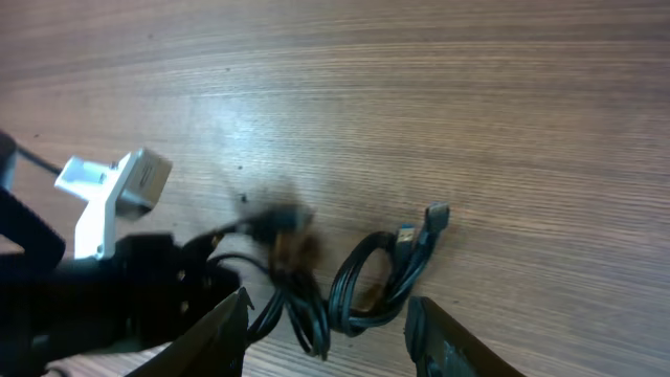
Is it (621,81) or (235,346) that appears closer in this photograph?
(235,346)

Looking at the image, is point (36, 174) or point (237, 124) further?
point (36, 174)

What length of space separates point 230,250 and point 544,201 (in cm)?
27.6

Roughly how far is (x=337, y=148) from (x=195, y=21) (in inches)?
8.88

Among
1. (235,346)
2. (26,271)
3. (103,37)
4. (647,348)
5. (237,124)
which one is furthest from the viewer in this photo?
(103,37)

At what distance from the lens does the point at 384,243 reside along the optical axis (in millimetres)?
279

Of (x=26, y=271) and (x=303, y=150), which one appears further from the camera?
(x=303, y=150)

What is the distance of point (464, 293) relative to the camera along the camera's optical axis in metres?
0.265

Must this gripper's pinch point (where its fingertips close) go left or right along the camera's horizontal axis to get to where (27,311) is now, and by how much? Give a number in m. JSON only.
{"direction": "left", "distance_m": 0.145}

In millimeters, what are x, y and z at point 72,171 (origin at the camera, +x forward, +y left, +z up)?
(225, 173, 11)

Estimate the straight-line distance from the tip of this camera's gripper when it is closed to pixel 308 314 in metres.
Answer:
0.176

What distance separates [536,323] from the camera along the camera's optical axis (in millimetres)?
247

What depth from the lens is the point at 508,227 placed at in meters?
0.259

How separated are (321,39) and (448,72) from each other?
0.123m

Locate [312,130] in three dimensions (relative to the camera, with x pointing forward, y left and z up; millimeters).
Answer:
(317, 18, 53)

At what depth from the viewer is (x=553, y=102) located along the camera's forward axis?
25.6cm

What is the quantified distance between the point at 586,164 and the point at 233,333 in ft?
0.890

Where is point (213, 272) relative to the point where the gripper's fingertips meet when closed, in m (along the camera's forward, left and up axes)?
(0.159, 0.089, -0.029)

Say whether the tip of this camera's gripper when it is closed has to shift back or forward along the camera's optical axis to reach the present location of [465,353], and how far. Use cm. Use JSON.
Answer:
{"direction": "back", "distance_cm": 3.2}

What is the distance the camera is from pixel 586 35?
0.829ft

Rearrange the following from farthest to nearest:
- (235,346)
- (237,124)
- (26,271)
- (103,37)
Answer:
(103,37), (237,124), (26,271), (235,346)

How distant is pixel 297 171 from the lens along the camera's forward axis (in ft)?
1.043

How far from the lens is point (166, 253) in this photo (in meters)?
0.220

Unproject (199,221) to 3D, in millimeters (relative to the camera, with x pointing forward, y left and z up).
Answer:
(348, 136, -35)

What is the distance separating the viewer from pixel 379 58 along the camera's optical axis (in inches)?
11.91

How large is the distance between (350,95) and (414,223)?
0.417ft

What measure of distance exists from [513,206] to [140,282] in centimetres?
26.3
